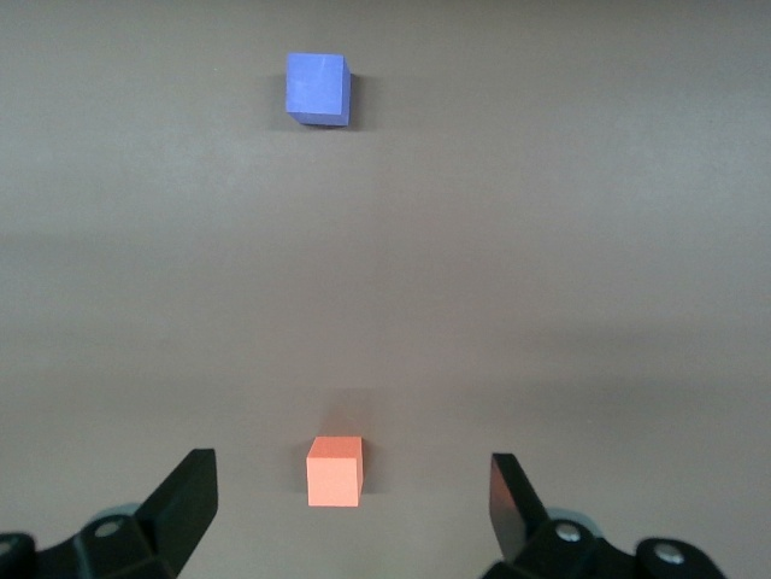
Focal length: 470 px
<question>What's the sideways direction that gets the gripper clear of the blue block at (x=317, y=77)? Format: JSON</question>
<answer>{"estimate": "right"}</answer>
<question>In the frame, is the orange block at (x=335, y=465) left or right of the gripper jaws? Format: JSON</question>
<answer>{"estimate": "left"}</answer>
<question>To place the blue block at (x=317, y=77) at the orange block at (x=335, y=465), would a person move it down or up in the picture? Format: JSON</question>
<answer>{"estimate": "down"}</answer>
